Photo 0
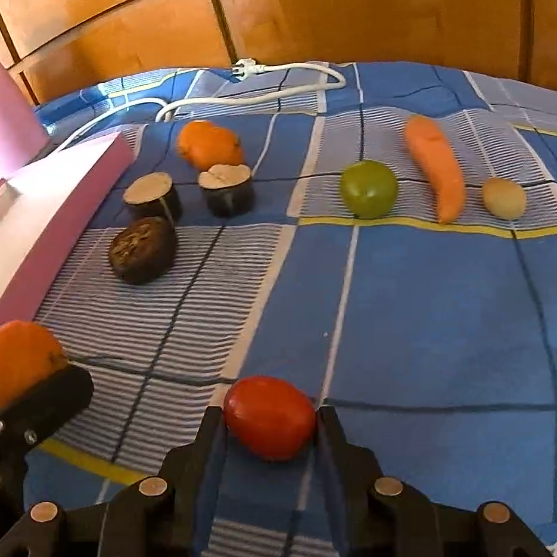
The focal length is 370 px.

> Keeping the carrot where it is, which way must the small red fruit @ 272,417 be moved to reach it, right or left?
Right
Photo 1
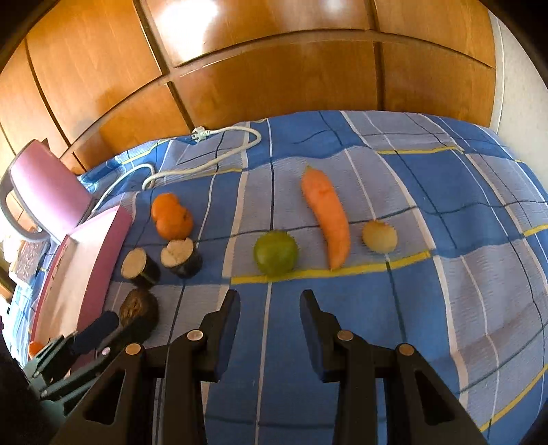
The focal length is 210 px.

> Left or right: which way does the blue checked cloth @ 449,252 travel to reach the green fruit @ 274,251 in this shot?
Left
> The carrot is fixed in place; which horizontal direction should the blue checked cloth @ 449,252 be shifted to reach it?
Left
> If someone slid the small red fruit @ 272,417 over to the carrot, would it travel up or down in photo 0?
Up
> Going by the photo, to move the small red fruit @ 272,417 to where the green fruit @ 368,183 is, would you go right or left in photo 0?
Right
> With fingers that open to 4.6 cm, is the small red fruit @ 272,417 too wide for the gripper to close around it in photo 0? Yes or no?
No
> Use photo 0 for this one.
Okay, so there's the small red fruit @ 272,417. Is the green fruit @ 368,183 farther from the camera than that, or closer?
Farther
